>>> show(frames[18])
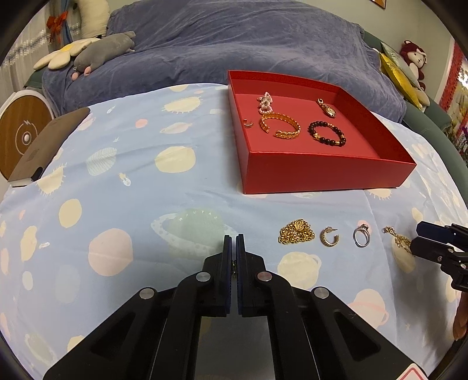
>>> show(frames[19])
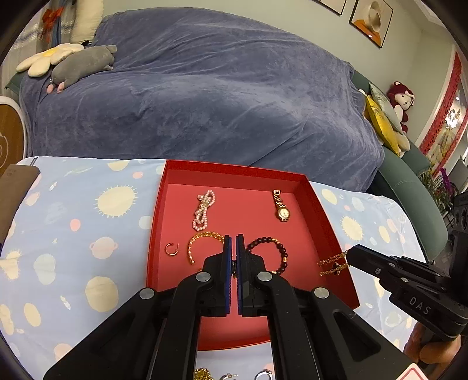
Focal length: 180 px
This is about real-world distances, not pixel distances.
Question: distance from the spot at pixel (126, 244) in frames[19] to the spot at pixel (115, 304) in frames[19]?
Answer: 0.080m

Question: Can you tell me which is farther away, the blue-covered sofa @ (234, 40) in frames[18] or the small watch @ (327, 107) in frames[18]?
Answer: the blue-covered sofa

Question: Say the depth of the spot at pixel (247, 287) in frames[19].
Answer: 0.075m

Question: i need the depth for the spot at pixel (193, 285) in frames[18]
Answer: 0.071m

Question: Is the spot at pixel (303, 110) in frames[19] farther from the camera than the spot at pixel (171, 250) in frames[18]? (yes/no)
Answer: yes

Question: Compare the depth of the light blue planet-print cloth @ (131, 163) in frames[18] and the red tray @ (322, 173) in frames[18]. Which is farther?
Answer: the light blue planet-print cloth

